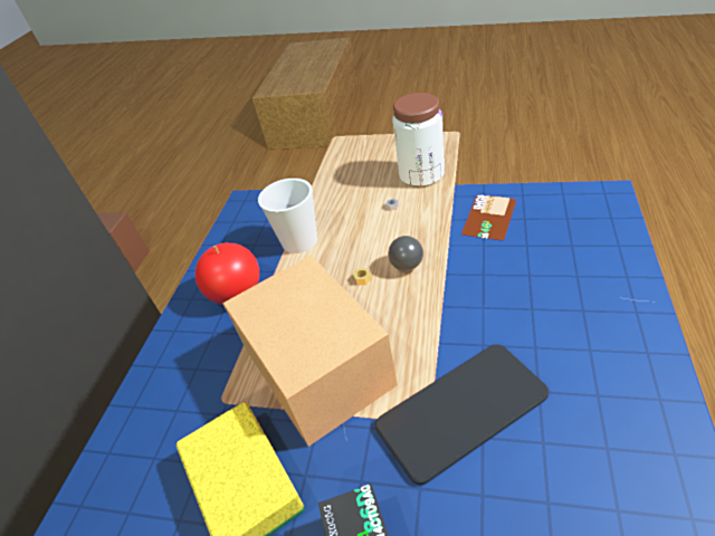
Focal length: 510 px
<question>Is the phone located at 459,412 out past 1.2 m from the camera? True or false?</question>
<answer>False</answer>
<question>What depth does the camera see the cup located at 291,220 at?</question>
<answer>Somewhere near 0.628 m.</answer>
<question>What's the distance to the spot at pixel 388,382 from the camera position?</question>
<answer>It's roughly 0.493 m from the lens.</answer>
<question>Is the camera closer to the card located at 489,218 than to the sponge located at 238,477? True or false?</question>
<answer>False</answer>
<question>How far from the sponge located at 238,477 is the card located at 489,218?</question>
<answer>About 0.435 m apart.</answer>
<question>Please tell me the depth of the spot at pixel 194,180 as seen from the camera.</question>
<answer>Roughly 2.659 m.</answer>
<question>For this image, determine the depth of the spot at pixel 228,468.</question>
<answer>Looks like 0.435 m.</answer>
